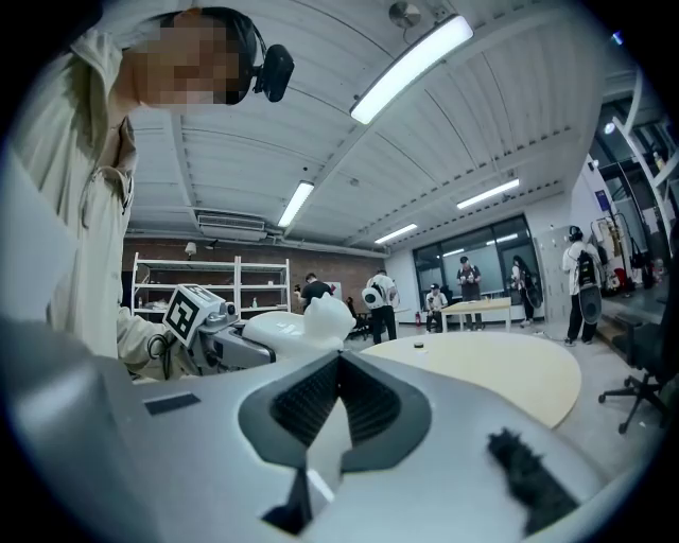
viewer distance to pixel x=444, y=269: 441.4 centimeters
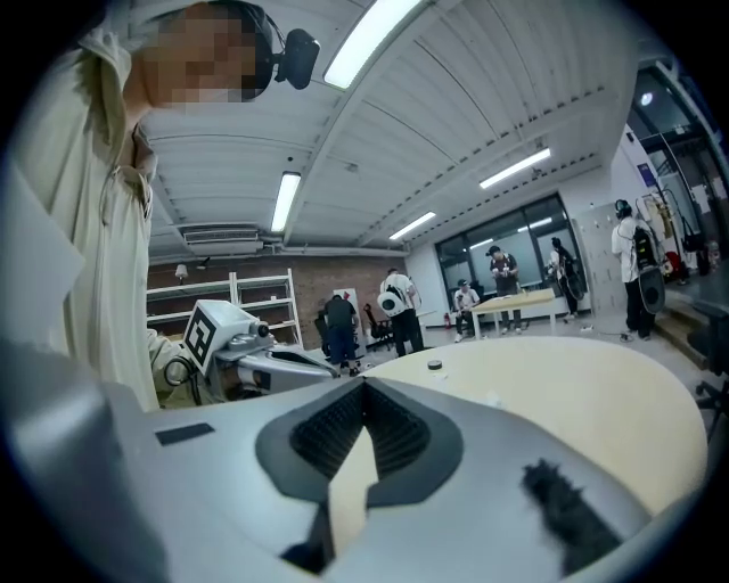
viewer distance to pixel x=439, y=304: 477.3 centimeters
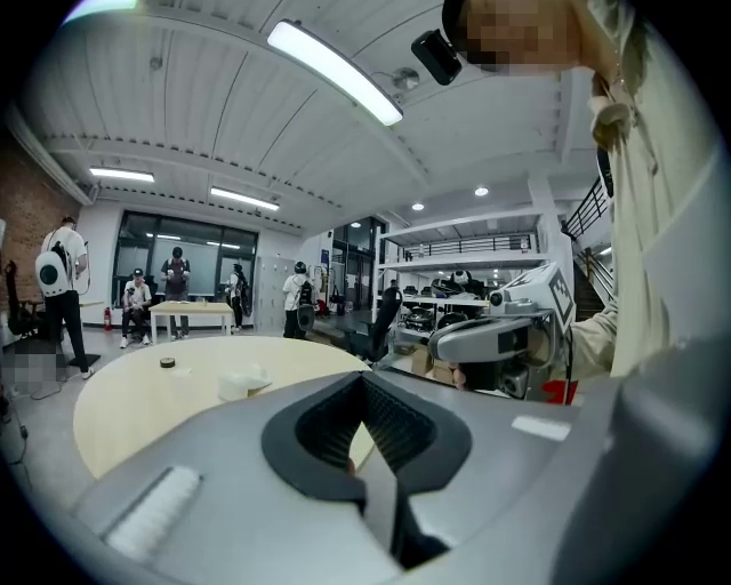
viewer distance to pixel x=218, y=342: 74.7 centimeters
